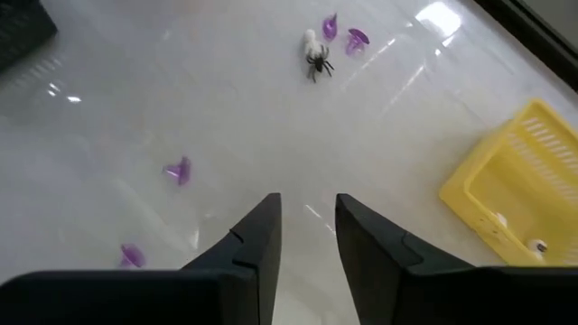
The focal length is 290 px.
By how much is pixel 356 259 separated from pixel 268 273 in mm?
28

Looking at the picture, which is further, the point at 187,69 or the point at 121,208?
the point at 187,69

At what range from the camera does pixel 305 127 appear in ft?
0.912

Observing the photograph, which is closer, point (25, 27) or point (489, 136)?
point (25, 27)

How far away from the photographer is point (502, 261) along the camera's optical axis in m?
0.279

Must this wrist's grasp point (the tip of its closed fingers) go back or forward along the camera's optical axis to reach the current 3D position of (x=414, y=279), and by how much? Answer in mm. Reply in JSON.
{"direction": "back", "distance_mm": 52}

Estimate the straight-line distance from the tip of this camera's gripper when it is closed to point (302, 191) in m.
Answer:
0.158

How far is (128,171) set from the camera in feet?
0.829

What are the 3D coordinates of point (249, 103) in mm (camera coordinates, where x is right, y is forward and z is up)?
(-36, 276, 55)

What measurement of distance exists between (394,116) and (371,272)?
9.53 inches

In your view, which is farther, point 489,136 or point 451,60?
point 451,60

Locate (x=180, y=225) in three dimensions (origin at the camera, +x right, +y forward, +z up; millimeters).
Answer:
(-92, 250, -53)

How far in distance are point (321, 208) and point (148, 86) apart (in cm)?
19.2

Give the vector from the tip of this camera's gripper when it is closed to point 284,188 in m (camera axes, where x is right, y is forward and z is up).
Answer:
(-0.014, 0.156, -0.005)

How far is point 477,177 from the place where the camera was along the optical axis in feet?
0.946

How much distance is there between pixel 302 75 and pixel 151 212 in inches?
7.29

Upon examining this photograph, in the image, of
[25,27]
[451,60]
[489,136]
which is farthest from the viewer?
[451,60]

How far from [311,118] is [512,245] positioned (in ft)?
0.641

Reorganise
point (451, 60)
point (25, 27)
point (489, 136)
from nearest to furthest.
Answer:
1. point (25, 27)
2. point (489, 136)
3. point (451, 60)

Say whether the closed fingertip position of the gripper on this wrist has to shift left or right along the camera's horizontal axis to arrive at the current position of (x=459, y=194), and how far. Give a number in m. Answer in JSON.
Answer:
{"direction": "right", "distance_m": 0.128}

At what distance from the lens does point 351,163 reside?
0.909 feet

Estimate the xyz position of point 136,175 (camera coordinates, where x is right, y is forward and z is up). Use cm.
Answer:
(-13.1, 25.3, -1.1)

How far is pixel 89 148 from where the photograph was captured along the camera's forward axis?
25.3 cm

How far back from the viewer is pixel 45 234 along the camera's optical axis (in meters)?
0.237

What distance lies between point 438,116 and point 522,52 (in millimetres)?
134

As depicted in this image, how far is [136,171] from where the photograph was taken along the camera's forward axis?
0.253 meters

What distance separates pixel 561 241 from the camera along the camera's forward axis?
0.932ft
